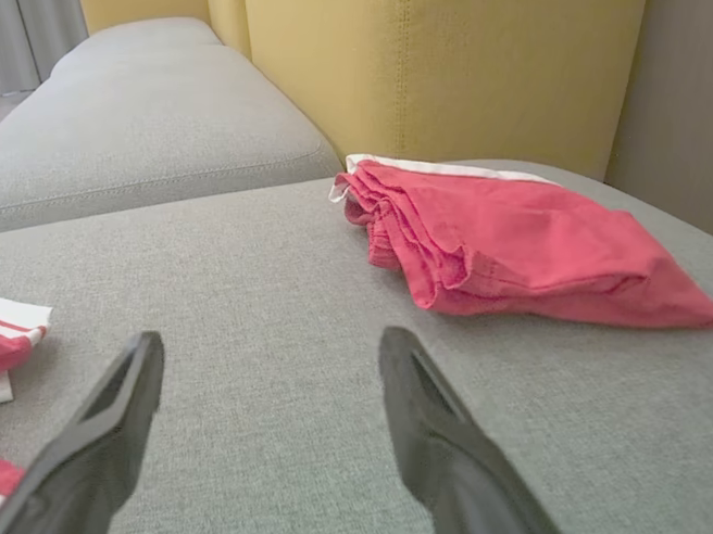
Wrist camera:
i need the depth for the yellow upholstered backrest at x=437, y=11 roughly 0.586 metres
Quick one: the point at x=687, y=460 or the point at x=658, y=39, which is farther out from the camera? the point at x=658, y=39
Which lies at a shorter distance from the camera: the point at x=441, y=76 or the point at x=624, y=223? the point at x=624, y=223
what depth is the point at x=45, y=428 at roughly 0.211 metres
How far do you reckon the point at x=441, y=76 is from the yellow upholstered backrest at x=437, y=11? roughly 0.065 metres
how far is it the point at x=658, y=39 to the point at x=45, y=428 roughly 0.729 metres
Which of these two is further from the camera: the point at x=213, y=503, the point at x=491, y=140? the point at x=491, y=140
How far are the point at x=624, y=223 and the point at x=491, y=140 from each other? roughly 0.369 metres
